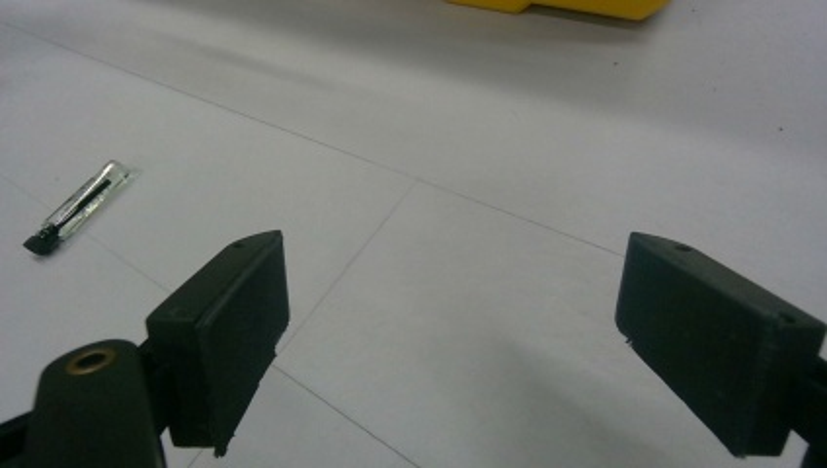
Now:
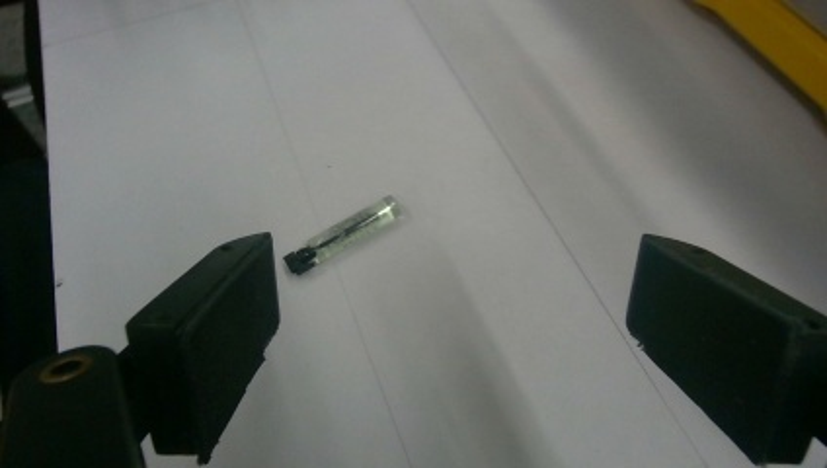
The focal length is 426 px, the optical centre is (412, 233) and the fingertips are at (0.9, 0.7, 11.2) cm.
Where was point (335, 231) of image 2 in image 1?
[71, 206]
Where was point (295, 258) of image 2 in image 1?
[37, 239]
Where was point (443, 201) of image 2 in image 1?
[164, 148]
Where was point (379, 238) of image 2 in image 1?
[117, 195]
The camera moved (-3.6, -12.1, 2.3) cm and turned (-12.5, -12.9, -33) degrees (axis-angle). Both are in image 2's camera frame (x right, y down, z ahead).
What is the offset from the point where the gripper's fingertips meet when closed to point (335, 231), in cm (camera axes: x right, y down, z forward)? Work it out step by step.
Match in image 1: (71, 206)
Lens distortion: small
Without the rotation = (71, 206) rotated by (12.5, 12.9, 33) degrees = (270, -25)
Shift in y = -25 - 231 = -256 px
Pixels from centre = -25 - 233 = -258 px
Depth = (focal length * move down - pixels from centre * move ahead) / shift = (426 * (-12.1) - (-258) * 2.3) / (-256) = (-5154.6 - (-593.4)) / (-256) = -4561.2 / (-256) = 17.8 cm
Right of the camera = (x - centre x) * depth / focal length = (335 - 412) * 17.8 / 426 = -3.2 cm
Down from the camera = (y - centre y) * depth / focal length = (231 - 233) * 17.8 / 426 = -0.1 cm
Offset = (right, down, depth) - fingertips = (-3.2, -0.1, 17.8) - (0.9, 0.7, 11.2) = (-4.1, -0.8, 6.6) cm
Between the fingers? no
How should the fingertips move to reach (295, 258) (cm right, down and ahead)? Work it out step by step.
Match in image 1: (37, 239)
Lens distortion: small
Without the rotation = (37, 239) rotated by (12.5, 12.9, 33) degrees = (234, -10)
Shift in y = -10 - 258 = -268 px
Pixels from centre = -10 - 233 = -243 px
Depth = (focal length * move down - pixels from centre * move ahead) / shift = (426 * (-12.1) - (-243) * 2.3) / (-268) = (-5154.6 - (-558.9)) / (-268) = -4595.7 / (-268) = 17.1 cm
Right of the camera = (x - centre x) * depth / focal length = (295 - 412) * 17.1 / 426 = -4.7 cm
Down from the camera = (y - centre y) * depth / focal length = (258 - 233) * 17.1 / 426 = 1.0 cm
Offset = (right, down, depth) - fingertips = (-4.7, 1.0, 17.1) - (0.9, 0.7, 11.2) = (-5.6, 0.3, 5.9) cm
Between the fingers? no
